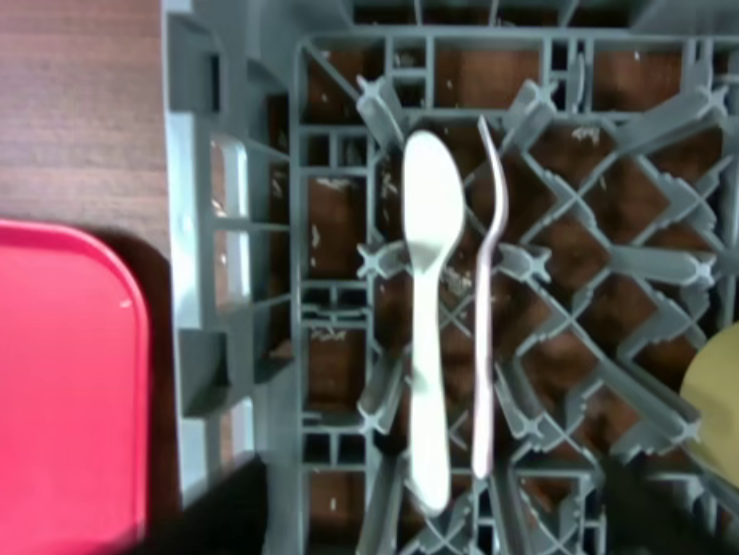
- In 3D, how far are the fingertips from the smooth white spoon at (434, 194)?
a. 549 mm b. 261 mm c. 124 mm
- c.
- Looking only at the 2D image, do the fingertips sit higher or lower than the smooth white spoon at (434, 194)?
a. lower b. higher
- a.
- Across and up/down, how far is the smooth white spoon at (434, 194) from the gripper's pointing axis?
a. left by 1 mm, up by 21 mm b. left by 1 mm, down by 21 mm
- a.
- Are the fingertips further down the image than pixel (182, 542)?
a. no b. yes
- a.
